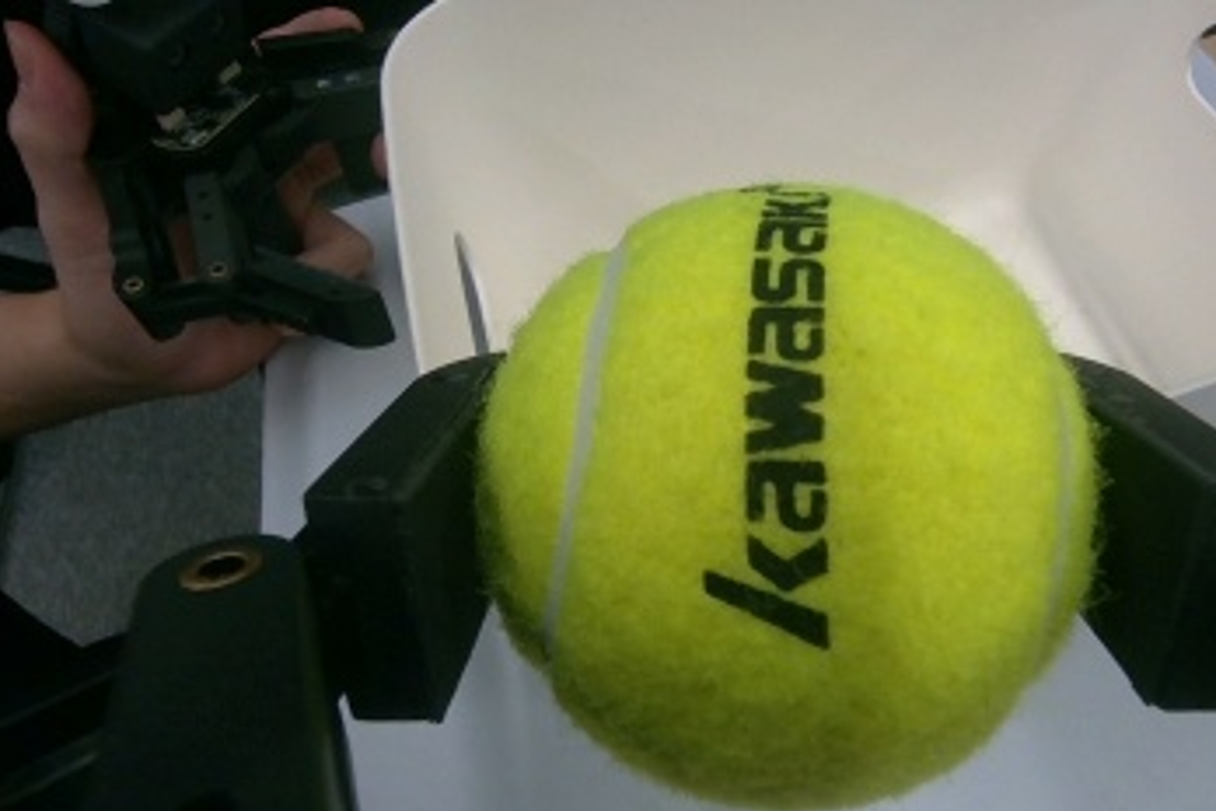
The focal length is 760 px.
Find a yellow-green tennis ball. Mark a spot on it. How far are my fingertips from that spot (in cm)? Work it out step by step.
Where the fingertips would meet: pixel (771, 463), depth ≈ 11.2 cm
Yellow-green tennis ball: pixel (787, 452), depth ≈ 6.6 cm
Ahead = object depth - fingertip depth = 6.6 - 11.2 = -4.6 cm
Right of the fingertips ≈ -0.2 cm
Down from the fingertips ≈ -0.4 cm
Straight-line distance = sqrt(ahead^2 + right^2 + down^2) = sqrt((-4.6)^2 + (-0.2)^2 + (-0.4)^2) = 4.6 cm
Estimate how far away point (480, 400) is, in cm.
9.1
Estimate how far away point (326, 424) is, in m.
0.325
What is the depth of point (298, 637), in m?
0.062
